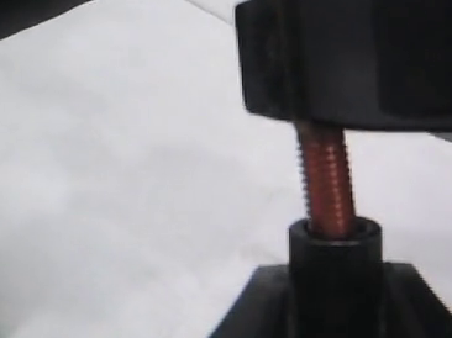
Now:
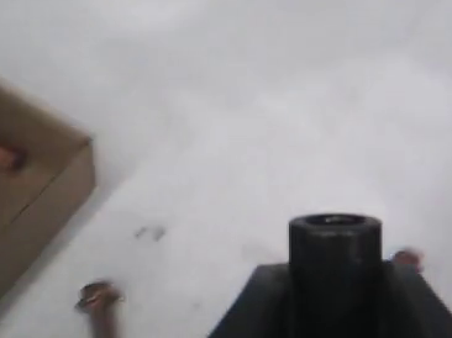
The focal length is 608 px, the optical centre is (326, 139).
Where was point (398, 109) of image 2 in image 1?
hidden
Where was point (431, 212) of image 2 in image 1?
hidden
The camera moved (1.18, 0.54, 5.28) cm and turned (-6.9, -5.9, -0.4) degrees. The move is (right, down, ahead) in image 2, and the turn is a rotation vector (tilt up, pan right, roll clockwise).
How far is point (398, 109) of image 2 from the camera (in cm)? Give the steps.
In image 1: hidden, so can't triangulate
Depth by eye ~ 52.5 cm
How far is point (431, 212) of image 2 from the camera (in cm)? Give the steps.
In image 1: hidden, so can't triangulate
Depth by eye ~ 46.0 cm
